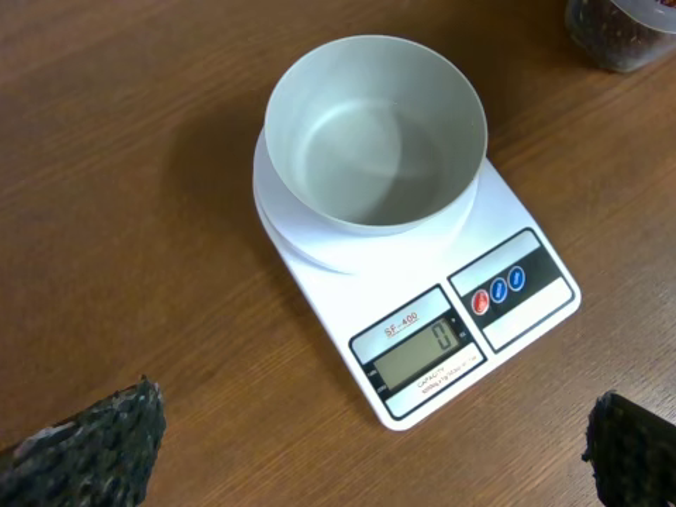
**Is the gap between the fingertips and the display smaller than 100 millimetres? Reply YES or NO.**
NO.

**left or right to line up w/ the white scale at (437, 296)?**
Right.

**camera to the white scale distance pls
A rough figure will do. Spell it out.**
Two hundred eighty-four millimetres.

